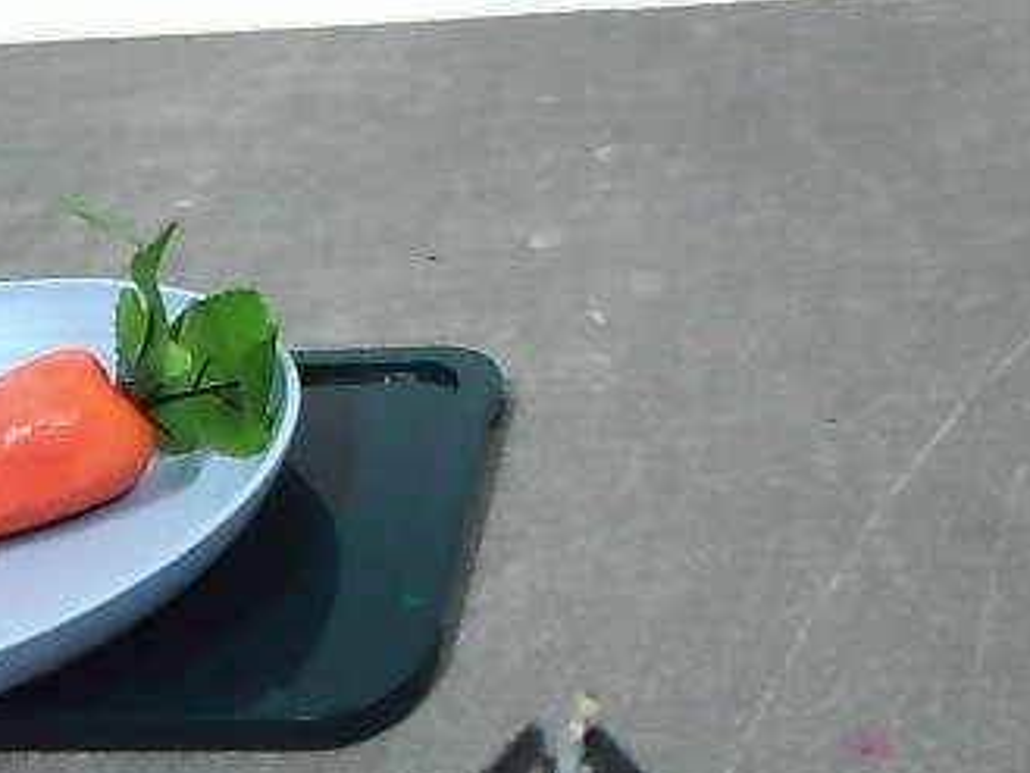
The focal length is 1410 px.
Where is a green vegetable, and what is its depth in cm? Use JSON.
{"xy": [198, 370], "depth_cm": 37.4}
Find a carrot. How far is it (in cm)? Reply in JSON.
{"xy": [51, 439], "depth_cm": 34.7}
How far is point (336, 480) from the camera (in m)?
0.382
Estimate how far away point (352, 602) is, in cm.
33.6
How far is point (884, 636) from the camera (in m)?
0.318
